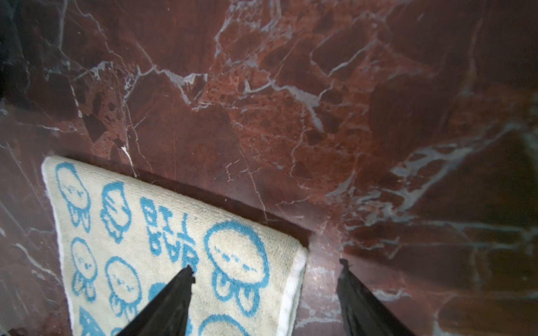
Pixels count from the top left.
**Question:** What is the lateral distance, with direction, from the gripper tips to the cloth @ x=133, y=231?
**Answer:** left 10.8 cm

**Question:** How far forward of the tool tip is the cloth, along the tool axis?
**Answer:** about 6.2 cm

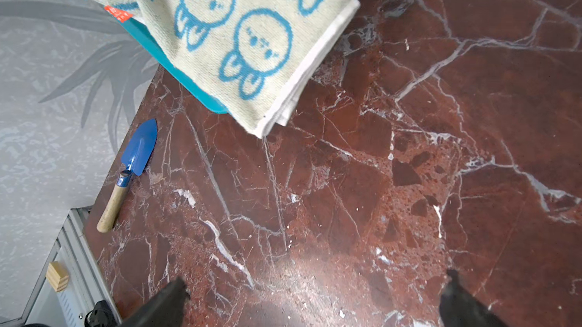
**Question:** What is the lateral distance, with direction, from the gripper tips to the cloth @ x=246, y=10?
**Answer:** left 4.8 cm

**Question:** How far forward of the tool tip is the cloth, along the tool axis?
**Answer:** about 17.4 cm

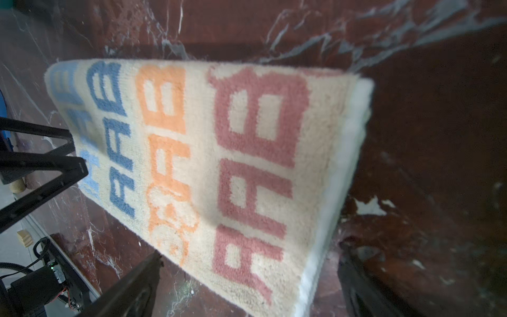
**Question:** What is the lateral distance, with direction, from the gripper tips to the towel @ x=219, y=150?
**Answer:** left 1.4 cm

**Question:** How far forward of the tool tip is the towel, along the tool axis?
**Answer:** about 2.8 cm

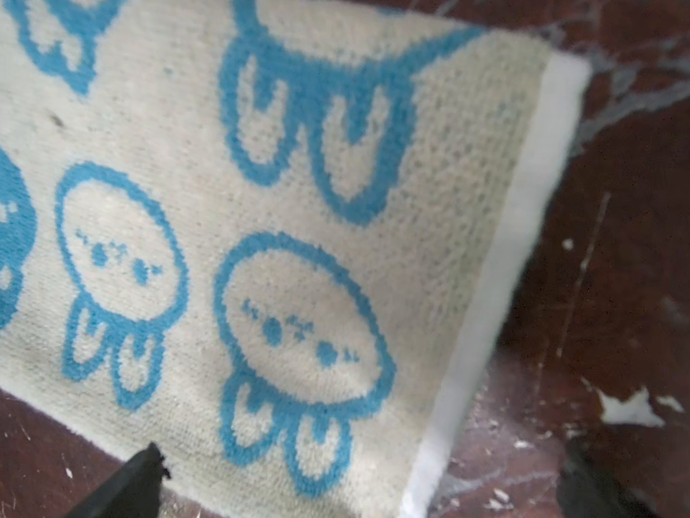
**Question:** What is the lateral distance, with direction, from the gripper tips to the cloth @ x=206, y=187?
**Answer:** left 3.3 cm

**Question:** How far forward of the tool tip is the cloth, along the tool axis?
**Answer:** about 2.8 cm

